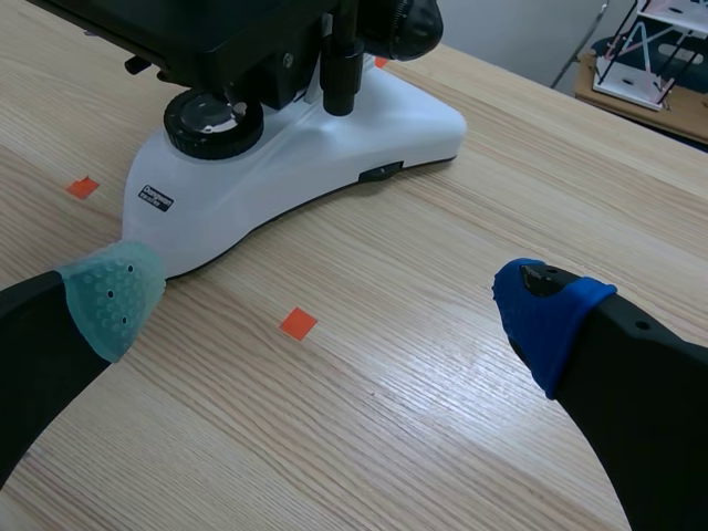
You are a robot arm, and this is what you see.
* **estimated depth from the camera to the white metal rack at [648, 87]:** 41.1 inches
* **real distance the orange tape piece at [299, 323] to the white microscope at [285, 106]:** 6.3 inches
